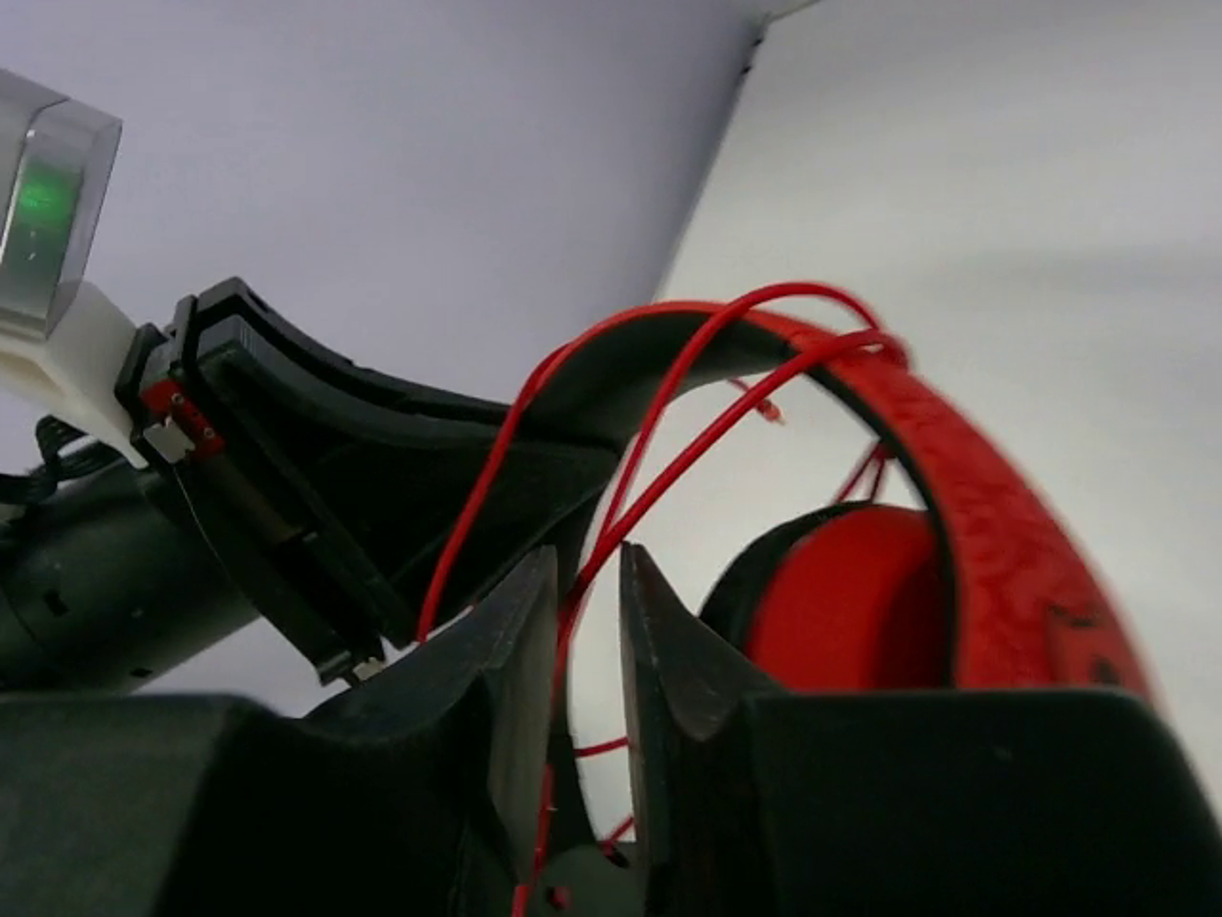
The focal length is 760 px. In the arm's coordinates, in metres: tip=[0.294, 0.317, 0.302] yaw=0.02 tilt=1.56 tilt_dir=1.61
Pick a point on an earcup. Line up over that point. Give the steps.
Earcup: pixel (846, 612)
Going straight down, the gripper lands at: (1194, 783)
Offset right in the picture ≈ 0.039 m, after correcting for the viewing angle (in raw pixels, the point is left of the landing spot)
Offset up in the picture ≈ -0.020 m, after correcting for the viewing angle (in raw pixels, the point is above the landing spot)
Picture right, in the arm's axes = (cos(yaw), sin(yaw)) = (cos(0.02), sin(0.02)) = (1.000, 0.020)
Picture up, in the arm's axes = (-sin(yaw), cos(yaw)) = (-0.020, 1.000)
Move = offset right × picture right + offset up × picture up = 0.039 × (1.000, 0.020) + (-0.020) × (-0.020, 1.000) = (0.039, -0.019) m
New position = tip + move = (0.294, 0.317) + (0.039, -0.019) = (0.333, 0.298) m
Distance to move = √(0.039² + (-0.019)²) = 0.043 m
Lined up to begin with (within 0.02 m)? 0.043 ≥ 0.02, so no
